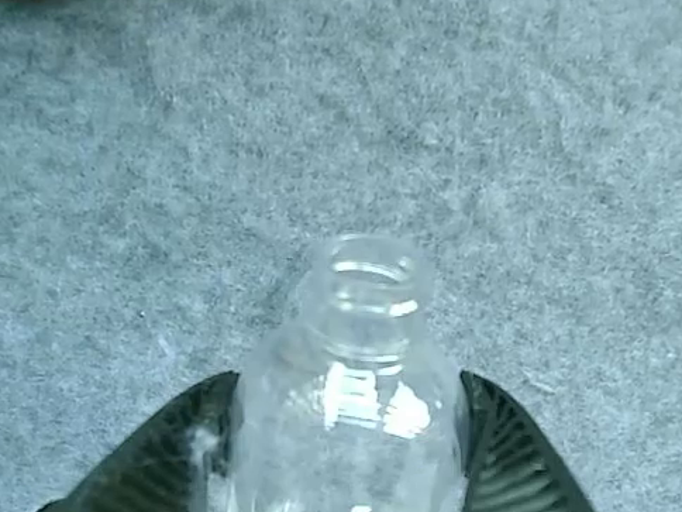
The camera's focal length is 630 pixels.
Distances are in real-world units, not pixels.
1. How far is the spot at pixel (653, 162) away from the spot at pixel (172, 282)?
Around 187 mm
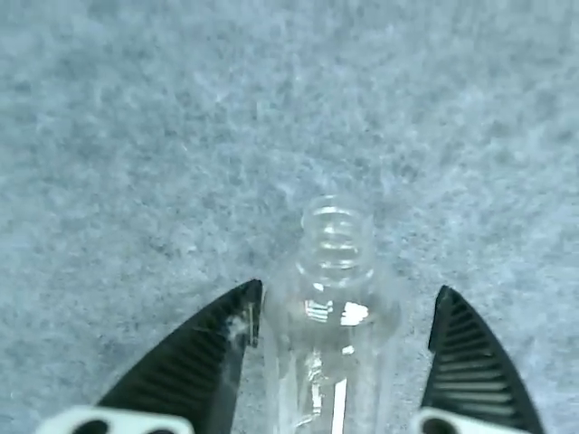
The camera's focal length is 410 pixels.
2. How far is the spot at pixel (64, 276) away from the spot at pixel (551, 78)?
Around 167 mm
